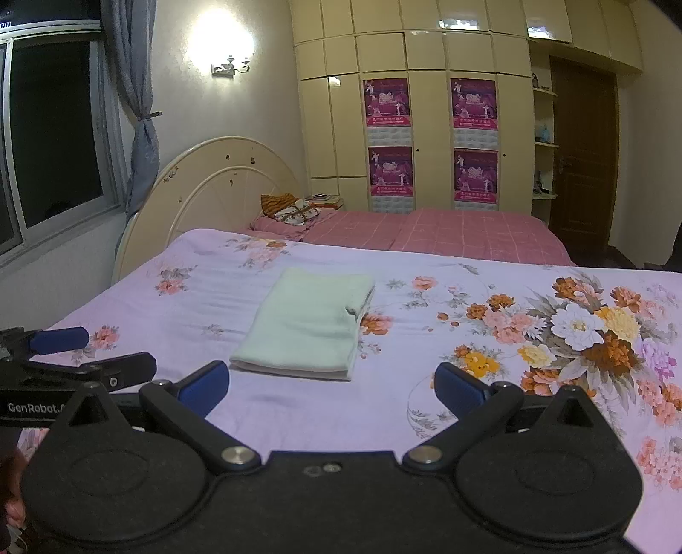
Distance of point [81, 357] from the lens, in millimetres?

About 419 mm

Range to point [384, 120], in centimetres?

About 228.2 cm

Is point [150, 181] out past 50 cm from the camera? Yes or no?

Yes

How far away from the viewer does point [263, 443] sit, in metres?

About 0.315 m

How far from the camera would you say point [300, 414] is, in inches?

About 13.9 in

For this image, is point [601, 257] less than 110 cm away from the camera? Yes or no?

No

